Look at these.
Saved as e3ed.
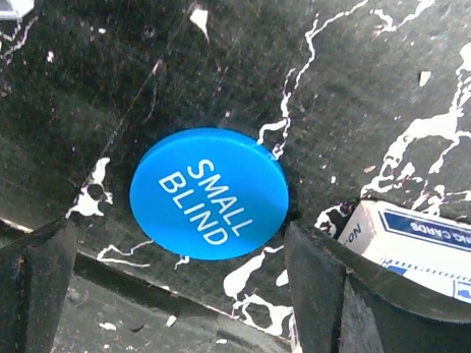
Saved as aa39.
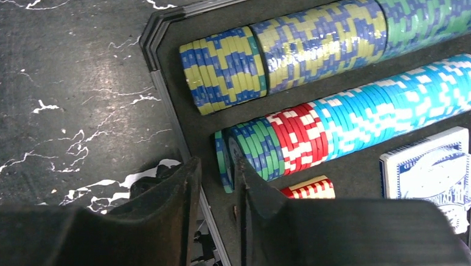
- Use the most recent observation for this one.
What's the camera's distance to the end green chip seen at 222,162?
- 15.3 centimetres or so.
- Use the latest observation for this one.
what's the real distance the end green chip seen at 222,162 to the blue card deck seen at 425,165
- Around 14.1 centimetres, point to point.
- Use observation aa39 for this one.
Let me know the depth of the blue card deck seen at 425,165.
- 18.1 centimetres from the camera.
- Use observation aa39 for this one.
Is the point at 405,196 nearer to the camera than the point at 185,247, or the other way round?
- Closer: the point at 185,247
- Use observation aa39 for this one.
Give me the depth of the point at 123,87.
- Roughly 18.4 centimetres from the viewpoint.
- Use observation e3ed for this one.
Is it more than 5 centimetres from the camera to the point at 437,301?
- yes
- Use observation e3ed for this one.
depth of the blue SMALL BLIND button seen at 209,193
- The camera is 13.7 centimetres from the blue SMALL BLIND button seen at 209,193.
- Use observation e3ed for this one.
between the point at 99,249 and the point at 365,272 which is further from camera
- The point at 99,249, I'd say.
